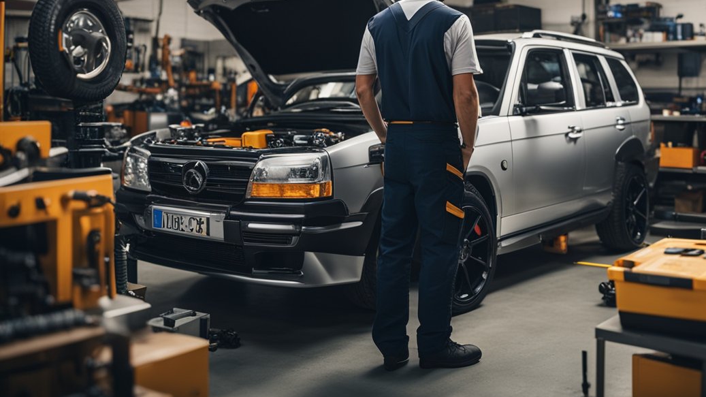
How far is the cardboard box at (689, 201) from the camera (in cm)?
750.8
